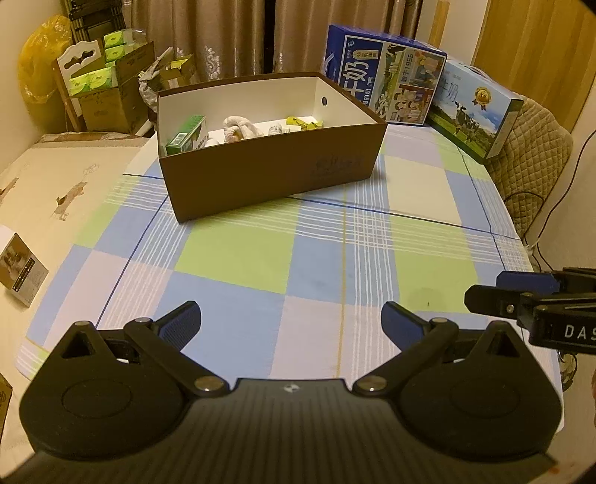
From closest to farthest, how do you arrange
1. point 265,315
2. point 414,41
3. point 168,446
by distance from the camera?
point 168,446 → point 265,315 → point 414,41

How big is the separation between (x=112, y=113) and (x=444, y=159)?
1.32 m

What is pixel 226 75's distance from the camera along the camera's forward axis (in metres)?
1.57

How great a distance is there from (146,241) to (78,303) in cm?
13.8

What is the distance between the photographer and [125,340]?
0.08 metres

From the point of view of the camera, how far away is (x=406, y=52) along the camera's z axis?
48.6 centimetres

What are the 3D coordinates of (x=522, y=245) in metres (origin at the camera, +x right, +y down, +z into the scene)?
(0.467, 0.020, 0.420)

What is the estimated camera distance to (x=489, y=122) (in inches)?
20.07

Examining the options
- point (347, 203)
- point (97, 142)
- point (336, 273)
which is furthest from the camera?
point (97, 142)

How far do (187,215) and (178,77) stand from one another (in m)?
0.96

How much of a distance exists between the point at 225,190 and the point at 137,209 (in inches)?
6.38

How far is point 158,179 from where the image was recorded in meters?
0.45

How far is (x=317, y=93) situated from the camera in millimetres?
569

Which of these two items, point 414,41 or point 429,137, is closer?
point 414,41

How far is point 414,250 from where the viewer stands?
395 mm

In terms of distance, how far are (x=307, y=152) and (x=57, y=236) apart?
84.9 cm

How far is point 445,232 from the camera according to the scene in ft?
1.39

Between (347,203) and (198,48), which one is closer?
(347,203)

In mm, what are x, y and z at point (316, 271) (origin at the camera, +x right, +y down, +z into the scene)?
(32, 46, 359)

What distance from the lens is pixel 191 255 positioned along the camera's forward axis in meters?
0.36

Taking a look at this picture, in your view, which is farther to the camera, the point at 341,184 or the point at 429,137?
the point at 429,137

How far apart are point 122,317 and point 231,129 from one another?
364 millimetres

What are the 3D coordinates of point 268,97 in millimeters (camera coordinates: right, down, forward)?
(-50, -297, 542)
